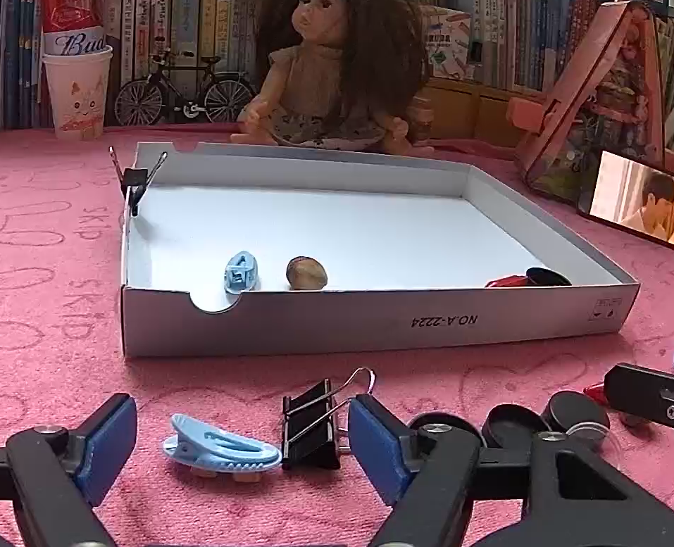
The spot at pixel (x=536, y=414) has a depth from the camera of 21.3 cm.
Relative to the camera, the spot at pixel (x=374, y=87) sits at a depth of 53.2 cm.
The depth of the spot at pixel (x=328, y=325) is 22.8 cm.
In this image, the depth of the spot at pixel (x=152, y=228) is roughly 31.4 cm.
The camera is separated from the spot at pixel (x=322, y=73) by 53.8 cm.
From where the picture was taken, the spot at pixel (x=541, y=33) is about 71.3 cm away.
